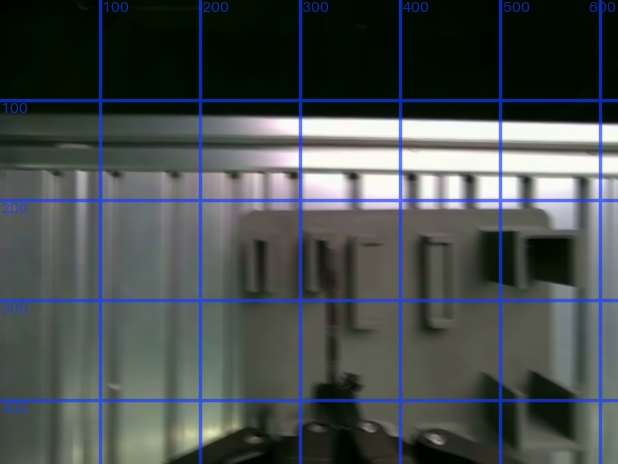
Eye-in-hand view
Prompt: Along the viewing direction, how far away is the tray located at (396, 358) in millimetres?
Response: 252

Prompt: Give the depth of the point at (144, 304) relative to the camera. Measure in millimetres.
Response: 253

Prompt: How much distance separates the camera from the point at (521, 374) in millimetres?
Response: 254

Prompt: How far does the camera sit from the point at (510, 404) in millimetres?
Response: 223

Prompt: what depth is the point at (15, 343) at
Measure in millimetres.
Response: 251

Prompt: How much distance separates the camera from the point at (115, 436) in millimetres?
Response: 255

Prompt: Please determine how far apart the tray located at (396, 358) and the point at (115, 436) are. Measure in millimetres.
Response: 196

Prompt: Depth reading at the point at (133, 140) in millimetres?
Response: 253

